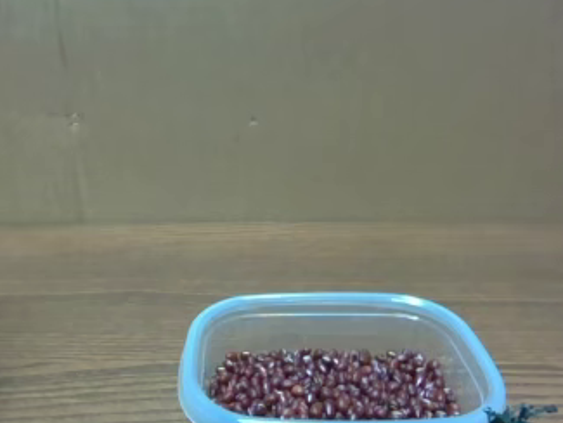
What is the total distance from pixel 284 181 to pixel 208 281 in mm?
167

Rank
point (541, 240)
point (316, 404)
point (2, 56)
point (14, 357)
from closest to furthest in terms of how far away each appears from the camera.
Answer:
point (316, 404), point (14, 357), point (2, 56), point (541, 240)

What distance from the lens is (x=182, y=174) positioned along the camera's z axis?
616 mm

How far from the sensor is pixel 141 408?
35.4cm

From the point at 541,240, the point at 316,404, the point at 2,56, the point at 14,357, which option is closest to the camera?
the point at 316,404

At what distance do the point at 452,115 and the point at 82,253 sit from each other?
40.8 cm

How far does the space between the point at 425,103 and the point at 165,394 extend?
0.402 meters

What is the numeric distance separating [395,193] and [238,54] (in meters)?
0.227

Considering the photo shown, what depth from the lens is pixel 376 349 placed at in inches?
13.92

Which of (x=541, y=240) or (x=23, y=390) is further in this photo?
(x=541, y=240)

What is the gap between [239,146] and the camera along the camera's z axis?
1.999ft

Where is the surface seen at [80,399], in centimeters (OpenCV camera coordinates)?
(-13.6, 12.7, 35.9)

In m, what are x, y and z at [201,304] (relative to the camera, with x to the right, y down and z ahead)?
(-0.069, 0.080, 0.474)

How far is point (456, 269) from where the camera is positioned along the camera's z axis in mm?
545

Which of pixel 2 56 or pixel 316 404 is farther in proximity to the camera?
pixel 2 56

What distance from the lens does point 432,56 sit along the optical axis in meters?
0.589

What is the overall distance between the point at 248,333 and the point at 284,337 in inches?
0.91

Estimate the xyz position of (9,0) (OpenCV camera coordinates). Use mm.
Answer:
(-272, -211, 540)

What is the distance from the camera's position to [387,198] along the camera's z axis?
641 mm

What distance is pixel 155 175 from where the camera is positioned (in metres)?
0.615

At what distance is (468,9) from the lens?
1.885 ft

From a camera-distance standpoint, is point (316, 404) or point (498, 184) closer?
point (316, 404)
